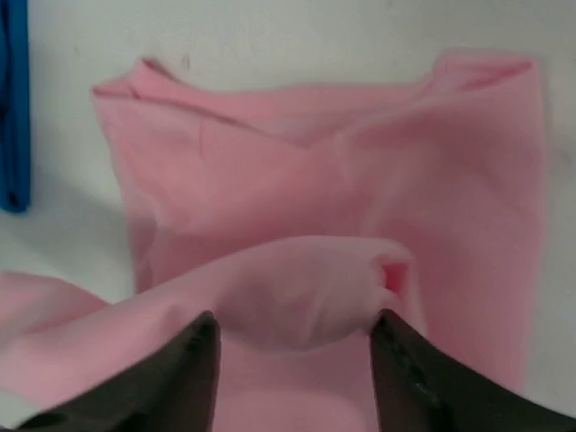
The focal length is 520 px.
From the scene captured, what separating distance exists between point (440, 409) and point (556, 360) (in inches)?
5.93

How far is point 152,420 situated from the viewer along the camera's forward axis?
7.8 centimetres

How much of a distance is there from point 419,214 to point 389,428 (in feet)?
0.381

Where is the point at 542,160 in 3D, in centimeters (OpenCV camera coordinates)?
(9.5, -2.1, 19.1)

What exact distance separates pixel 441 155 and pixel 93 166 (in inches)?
9.33

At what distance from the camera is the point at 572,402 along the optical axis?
197 mm

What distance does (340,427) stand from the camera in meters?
0.249

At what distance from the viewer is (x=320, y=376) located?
0.836ft

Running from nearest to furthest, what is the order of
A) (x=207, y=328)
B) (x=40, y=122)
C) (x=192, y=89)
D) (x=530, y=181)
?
(x=207, y=328)
(x=530, y=181)
(x=192, y=89)
(x=40, y=122)

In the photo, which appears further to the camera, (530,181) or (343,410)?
(343,410)

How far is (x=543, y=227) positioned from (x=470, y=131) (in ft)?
0.151

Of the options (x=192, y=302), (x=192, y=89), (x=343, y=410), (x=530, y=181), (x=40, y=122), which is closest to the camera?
(x=192, y=302)

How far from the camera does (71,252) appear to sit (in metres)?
0.379

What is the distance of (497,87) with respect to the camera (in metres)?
0.196

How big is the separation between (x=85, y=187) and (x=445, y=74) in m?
0.254

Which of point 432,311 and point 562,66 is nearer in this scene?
point 562,66

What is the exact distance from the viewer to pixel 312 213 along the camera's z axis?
9.73 inches

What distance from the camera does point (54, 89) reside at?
36.0 cm

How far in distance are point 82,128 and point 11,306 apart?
6.16 inches

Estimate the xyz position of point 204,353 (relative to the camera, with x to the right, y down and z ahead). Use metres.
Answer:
(-0.019, 0.032, 0.119)

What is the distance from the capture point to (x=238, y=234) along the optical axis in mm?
276

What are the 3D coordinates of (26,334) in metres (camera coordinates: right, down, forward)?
(-0.107, 0.048, 0.210)
